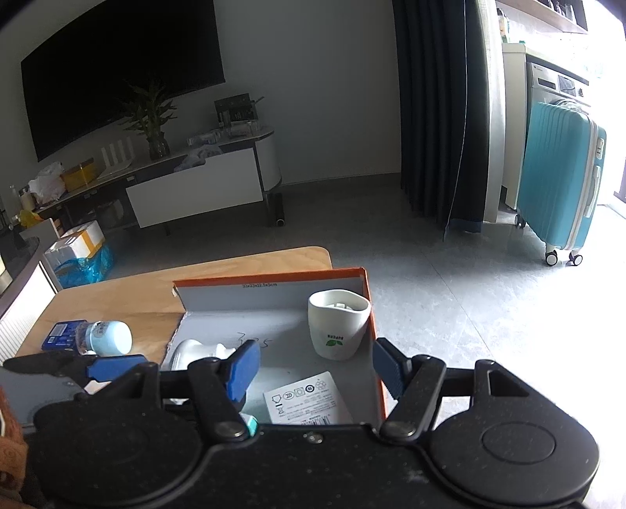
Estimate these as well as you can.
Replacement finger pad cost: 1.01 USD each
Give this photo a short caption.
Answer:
Gripper over tabletop in living room
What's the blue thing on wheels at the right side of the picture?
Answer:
a suitcase
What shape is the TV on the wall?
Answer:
It's a wide rectangle.
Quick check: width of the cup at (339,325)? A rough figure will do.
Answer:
~0.05 metres
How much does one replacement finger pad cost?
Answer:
Each one costs 1.01 USD.
